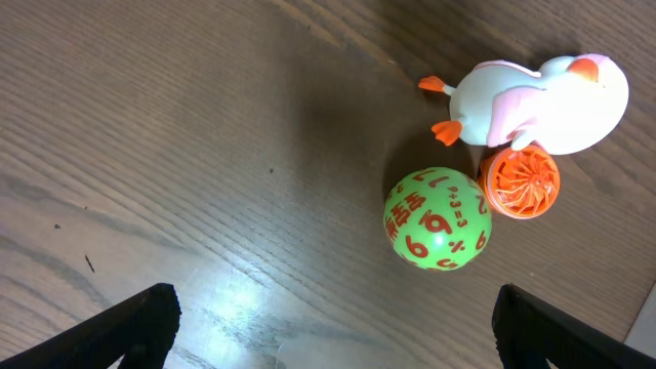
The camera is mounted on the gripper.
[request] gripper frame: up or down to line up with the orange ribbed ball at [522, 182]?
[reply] down
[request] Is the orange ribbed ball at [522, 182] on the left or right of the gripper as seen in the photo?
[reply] right
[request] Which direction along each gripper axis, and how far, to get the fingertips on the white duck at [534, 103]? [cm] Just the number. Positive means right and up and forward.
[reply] (+12.5, +2.8, +13.2)
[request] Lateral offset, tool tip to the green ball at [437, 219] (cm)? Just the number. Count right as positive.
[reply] +6.1
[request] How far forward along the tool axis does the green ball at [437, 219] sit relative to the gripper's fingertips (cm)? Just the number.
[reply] 8.8
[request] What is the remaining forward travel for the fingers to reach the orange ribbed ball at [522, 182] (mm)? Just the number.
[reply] 134
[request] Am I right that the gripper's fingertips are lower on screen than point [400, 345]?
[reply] nope
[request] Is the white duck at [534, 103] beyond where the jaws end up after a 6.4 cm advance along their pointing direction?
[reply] yep
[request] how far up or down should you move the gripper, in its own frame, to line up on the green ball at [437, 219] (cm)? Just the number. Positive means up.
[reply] -2.7
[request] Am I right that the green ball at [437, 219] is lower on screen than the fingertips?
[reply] nope
